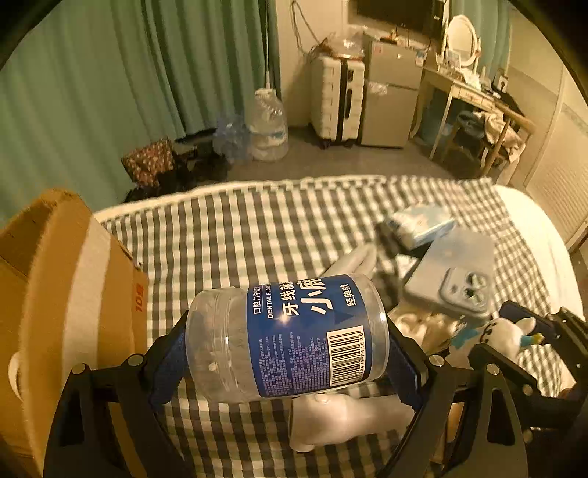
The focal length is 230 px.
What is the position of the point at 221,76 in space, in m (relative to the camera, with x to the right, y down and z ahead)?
(-0.453, -1.270, 1.231)

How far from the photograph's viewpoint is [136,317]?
6.25 inches

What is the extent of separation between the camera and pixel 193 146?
1.427m

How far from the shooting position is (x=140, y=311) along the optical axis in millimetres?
171

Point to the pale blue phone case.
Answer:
(456,279)

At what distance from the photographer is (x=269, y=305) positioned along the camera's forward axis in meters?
0.093

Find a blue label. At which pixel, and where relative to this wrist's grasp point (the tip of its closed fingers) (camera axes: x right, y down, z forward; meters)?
[294,338], offset (0.004, -0.001, -0.047)

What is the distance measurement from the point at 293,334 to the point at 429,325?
127 mm

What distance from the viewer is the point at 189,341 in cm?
8.3

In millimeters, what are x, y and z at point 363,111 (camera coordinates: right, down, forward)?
(499, -889, 1167)

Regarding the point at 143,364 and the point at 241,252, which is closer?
the point at 143,364

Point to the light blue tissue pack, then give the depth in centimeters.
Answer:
(423, 224), 20.1 centimeters

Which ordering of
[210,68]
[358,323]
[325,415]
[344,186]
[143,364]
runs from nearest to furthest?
[143,364] → [358,323] → [325,415] → [344,186] → [210,68]

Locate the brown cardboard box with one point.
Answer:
(74,279)

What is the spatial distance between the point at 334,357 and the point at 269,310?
0.033m

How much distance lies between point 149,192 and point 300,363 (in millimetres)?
1317

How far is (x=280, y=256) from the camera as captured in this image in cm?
22.1

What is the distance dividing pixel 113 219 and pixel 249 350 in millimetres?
299

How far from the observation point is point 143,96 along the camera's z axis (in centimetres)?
100.8

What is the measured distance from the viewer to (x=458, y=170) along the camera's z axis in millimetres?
1265

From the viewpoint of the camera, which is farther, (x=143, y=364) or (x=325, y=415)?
(x=325, y=415)

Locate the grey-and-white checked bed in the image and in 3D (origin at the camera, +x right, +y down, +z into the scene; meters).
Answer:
[257, 228], at (-0.028, -0.025, 0.238)
